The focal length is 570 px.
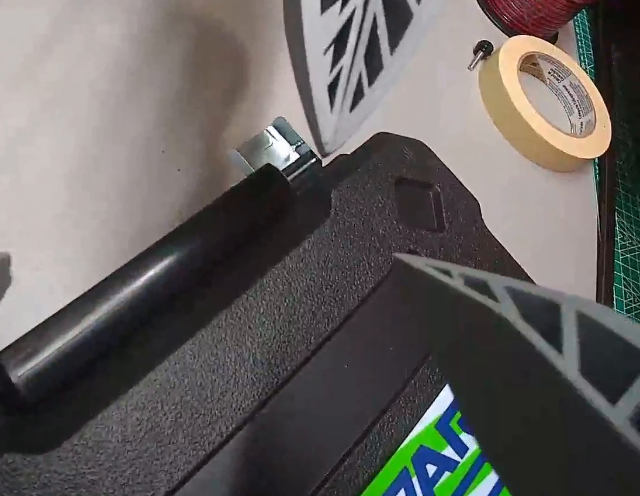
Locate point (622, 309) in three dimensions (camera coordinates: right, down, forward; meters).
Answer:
(0.217, 0.048, 0.437)

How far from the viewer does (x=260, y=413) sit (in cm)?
17.8

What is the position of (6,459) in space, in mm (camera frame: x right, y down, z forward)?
(-79, 58, 142)

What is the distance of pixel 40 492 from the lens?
143 mm

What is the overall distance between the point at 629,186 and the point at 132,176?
412 millimetres

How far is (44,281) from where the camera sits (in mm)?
261

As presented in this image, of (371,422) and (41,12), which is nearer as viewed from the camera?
(371,422)

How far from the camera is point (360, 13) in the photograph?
13.4 centimetres

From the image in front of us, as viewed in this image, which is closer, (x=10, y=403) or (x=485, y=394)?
(x=485, y=394)

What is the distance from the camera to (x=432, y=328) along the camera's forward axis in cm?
10.7

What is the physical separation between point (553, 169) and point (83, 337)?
39.6 centimetres

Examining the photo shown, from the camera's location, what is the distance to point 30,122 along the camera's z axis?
11.05 inches

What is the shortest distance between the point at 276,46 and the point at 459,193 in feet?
0.64

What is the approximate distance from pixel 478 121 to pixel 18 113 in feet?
1.08

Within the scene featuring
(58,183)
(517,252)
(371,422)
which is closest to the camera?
(371,422)

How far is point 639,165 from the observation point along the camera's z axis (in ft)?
1.69

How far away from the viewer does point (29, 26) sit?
29.8cm
